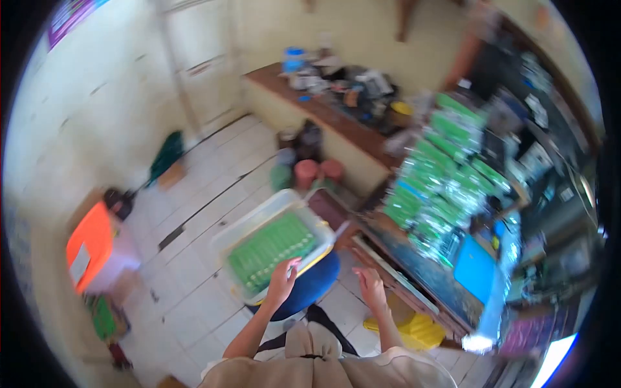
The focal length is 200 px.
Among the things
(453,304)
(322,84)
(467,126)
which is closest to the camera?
(467,126)

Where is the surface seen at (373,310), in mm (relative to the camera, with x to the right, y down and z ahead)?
(162, 307, 406)

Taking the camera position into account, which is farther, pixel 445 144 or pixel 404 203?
pixel 404 203

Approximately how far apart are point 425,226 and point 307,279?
46.0 centimetres

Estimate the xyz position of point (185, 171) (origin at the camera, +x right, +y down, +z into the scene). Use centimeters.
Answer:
(-101.6, -12.8, 141.0)

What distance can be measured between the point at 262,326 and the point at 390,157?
0.709 m

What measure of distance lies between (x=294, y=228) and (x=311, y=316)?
58.3cm

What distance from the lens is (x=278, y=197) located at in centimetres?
69.3

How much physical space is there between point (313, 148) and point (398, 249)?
1041mm

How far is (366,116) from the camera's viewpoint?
786mm

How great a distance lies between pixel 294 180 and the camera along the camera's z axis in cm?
138.0

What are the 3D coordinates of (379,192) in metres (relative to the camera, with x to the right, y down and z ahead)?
(0.244, 0.018, 0.649)

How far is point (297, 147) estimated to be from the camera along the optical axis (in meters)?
1.468

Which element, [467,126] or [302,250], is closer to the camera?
[467,126]

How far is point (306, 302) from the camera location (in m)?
0.717

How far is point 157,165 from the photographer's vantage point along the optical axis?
4.032ft

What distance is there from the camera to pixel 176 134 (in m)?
1.316

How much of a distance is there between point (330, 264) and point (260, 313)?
41.2cm

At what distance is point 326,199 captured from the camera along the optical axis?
1008 mm

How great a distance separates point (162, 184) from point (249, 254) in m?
1.139

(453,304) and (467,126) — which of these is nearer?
(467,126)

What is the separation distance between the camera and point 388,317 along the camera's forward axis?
38.3 centimetres

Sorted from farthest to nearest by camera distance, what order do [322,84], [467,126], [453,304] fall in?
1. [322,84]
2. [453,304]
3. [467,126]
